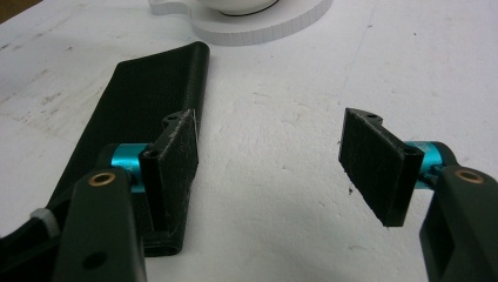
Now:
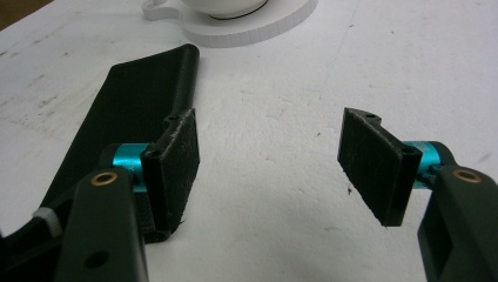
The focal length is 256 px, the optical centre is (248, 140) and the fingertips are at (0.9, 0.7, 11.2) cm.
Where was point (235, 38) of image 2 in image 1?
[247, 36]
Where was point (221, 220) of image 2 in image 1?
[235, 233]
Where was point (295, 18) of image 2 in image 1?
[310, 16]
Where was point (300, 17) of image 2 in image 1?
[315, 15]
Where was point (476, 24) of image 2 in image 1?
out of view
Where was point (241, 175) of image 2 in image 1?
[256, 185]
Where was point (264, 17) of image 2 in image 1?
[278, 14]
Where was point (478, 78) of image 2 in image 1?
out of view
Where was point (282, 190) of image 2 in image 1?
[301, 203]
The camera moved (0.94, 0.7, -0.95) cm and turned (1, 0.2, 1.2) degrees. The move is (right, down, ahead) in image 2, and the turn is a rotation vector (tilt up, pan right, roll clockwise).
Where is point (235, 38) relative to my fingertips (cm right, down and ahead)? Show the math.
Same point in image 1: (247, 36)
Lens distortion: small
Without the rotation = (247, 36) rotated by (-1, -0.2, -1.2) degrees = (244, 41)
Parallax in x = 244 - 235 = 9 px, too small to triangulate
Depth ≈ 26.2 cm
Right of the camera = (x - centre x) · depth / focal length = (235 - 248) · 26.2 / 256 = -1.3 cm
Down from the camera = (y - centre y) · depth / focal length = (38 - 140) · 26.2 / 256 = -10.4 cm
Offset = (right, down, depth) - fingertips = (-1.3, -10.4, 26.2) - (0.9, 0.7, 11.2) = (-2.2, -11.1, 15.0) cm
If I closed now, would that point be between the fingertips? no
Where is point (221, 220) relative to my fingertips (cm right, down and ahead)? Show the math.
Same point in image 1: (235, 233)
Lens distortion: small
Without the rotation = (235, 233) rotated by (-1, -0.2, -1.2) degrees = (236, 238)
Parallax in y = 238 - 220 = 18 px
Pixels from centre = 238 - 140 = 98 px
Depth = (focal length · move down - pixels from centre · move ahead) / parallax = (256 · 0.7 - 98 · (-0.95)) / 18 = (179.2 - (-93.1)) / 18 = 272.3 / 18 = 15.1 cm
Right of the camera = (x - centre x) · depth / focal length = (221 - 248) · 15.1 / 256 = -1.6 cm
Down from the camera = (y - centre y) · depth / focal length = (220 - 140) · 15.1 / 256 = 4.7 cm
Offset = (right, down, depth) - fingertips = (-1.6, 4.7, 15.1) - (0.9, 0.7, 11.2) = (-2.5, 4.0, 3.9) cm
If I closed now, would that point be between the fingertips? no
